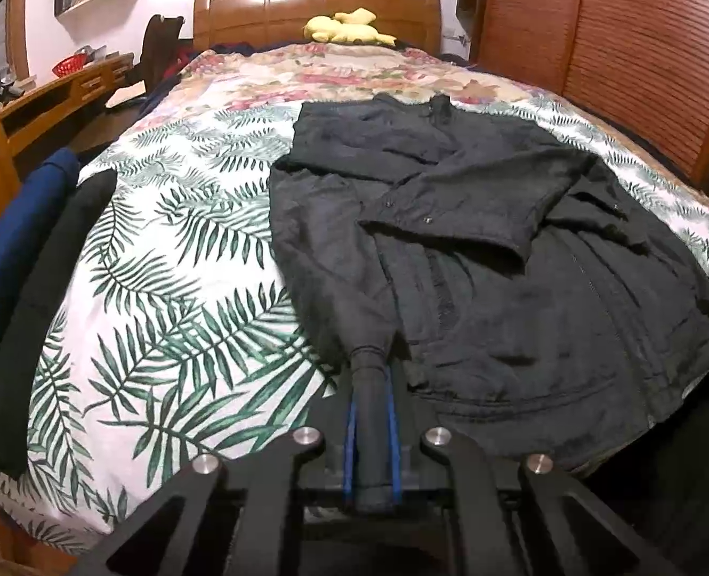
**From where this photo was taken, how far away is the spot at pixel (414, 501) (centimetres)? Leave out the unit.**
6

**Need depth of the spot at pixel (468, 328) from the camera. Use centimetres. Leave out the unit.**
18

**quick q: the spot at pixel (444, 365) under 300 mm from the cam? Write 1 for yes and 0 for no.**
1

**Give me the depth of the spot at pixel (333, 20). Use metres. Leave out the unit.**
1.32

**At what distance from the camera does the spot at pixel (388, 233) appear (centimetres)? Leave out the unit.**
25

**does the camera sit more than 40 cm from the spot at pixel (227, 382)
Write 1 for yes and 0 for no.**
0

